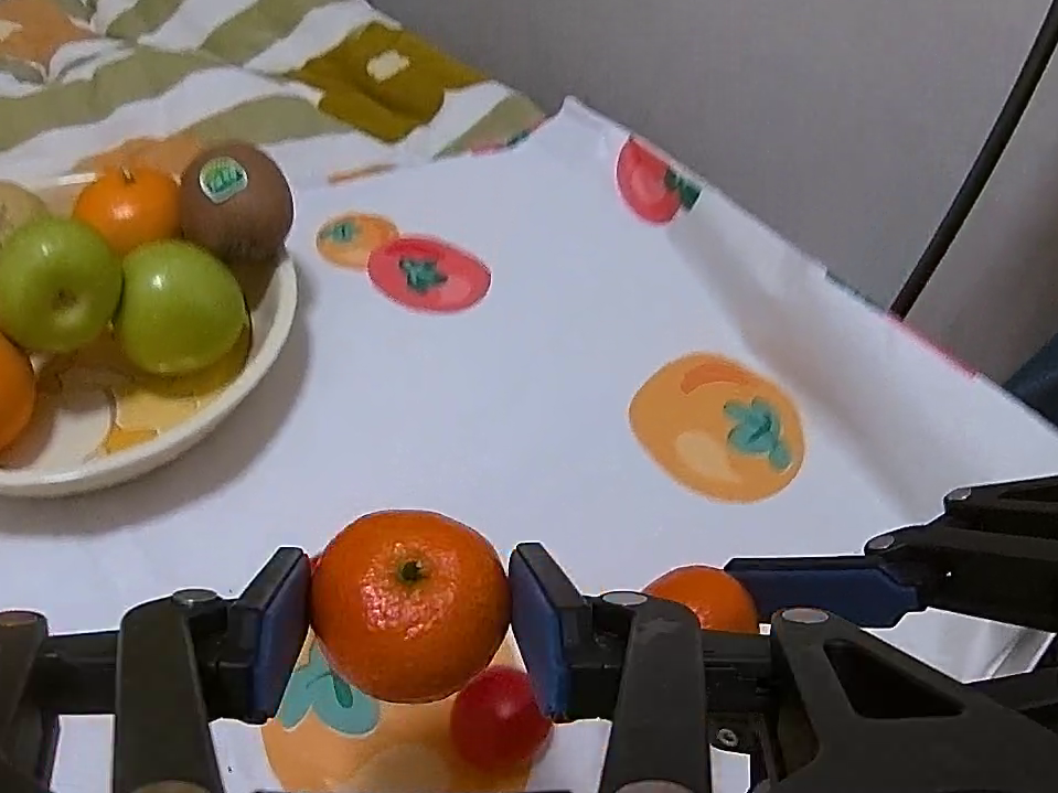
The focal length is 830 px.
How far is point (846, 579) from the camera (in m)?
0.17
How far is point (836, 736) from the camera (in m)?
0.07
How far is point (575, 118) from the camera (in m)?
0.50
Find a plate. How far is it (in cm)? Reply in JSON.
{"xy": [107, 422], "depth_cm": 31.4}
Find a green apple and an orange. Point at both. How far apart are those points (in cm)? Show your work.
Green apple: pixel (181, 318), depth ≈ 30.7 cm
Orange: pixel (408, 602), depth ≈ 13.7 cm
Gap in the image plane ≈ 10.7 cm
Depth gap = 30.7 − 13.7 = 17.0 cm
Straight-line distance = √(gap in the image plane² + depth gap²) = √(10.7² + 17.0²) = 20.1 cm
